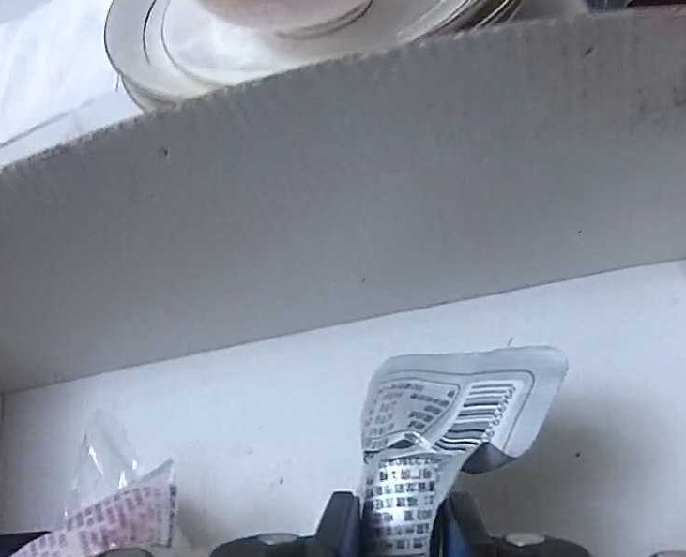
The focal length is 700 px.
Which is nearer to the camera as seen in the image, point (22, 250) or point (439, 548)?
point (439, 548)

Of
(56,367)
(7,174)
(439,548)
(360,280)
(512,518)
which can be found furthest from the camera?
(56,367)

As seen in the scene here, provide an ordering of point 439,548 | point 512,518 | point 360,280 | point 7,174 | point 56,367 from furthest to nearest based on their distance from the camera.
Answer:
point 56,367, point 360,280, point 512,518, point 7,174, point 439,548

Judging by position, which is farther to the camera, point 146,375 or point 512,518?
point 146,375

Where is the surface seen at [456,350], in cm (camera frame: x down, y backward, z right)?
(2.3, -22.3, 3.7)

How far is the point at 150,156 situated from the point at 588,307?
142mm

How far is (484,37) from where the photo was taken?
0.479 feet

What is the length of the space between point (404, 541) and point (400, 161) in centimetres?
9.5

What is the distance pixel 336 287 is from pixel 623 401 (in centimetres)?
9.7

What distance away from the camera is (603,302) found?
216mm

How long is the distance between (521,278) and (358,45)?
11.5 cm

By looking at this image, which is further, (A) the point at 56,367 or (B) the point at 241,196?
(A) the point at 56,367

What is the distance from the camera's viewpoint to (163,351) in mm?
247

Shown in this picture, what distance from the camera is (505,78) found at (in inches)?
6.10

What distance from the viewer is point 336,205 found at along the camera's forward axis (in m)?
0.190

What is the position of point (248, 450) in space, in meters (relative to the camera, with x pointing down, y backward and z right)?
(0.056, -0.225, -0.032)

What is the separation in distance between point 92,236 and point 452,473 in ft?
0.403

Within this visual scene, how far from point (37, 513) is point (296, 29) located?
0.210 meters

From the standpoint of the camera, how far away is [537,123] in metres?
0.166

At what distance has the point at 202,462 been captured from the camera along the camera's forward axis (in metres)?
0.227

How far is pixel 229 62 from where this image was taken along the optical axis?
0.960 feet

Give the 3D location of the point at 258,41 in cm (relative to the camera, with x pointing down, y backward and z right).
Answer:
(-10.4, -29.5, -3.8)

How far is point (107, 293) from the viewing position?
8.50 inches
